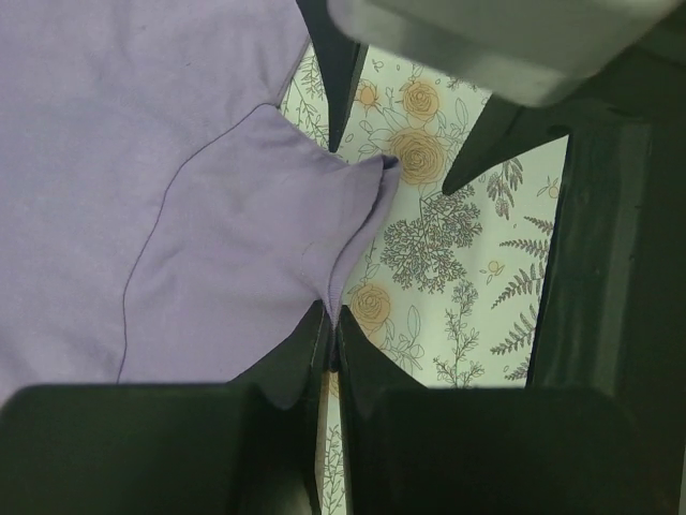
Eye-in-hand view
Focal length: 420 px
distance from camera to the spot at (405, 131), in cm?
28.7
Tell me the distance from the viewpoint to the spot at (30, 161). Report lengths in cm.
24.5
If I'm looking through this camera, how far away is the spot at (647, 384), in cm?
29.1
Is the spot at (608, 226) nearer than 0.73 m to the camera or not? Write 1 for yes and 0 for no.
1
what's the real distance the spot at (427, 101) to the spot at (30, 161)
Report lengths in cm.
25.4
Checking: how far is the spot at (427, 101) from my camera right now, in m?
0.292
